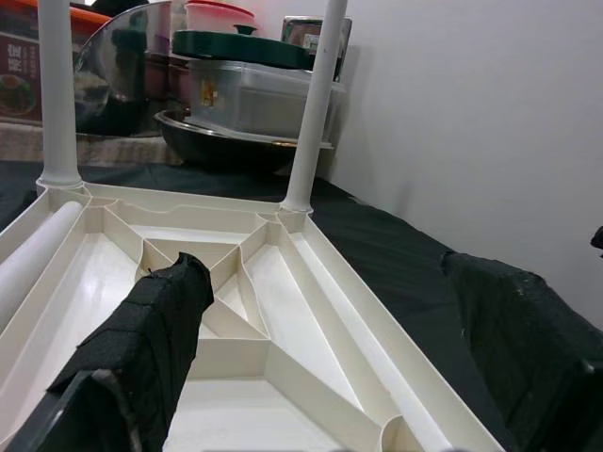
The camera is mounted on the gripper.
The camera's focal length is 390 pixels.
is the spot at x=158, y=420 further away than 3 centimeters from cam yep
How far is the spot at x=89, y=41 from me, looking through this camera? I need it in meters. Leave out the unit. 0.829
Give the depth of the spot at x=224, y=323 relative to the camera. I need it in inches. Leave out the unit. 11.5
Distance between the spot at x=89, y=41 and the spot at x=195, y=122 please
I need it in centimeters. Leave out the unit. 28.3
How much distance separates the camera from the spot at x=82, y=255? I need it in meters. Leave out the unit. 0.374
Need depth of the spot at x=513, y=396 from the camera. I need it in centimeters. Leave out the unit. 7.4
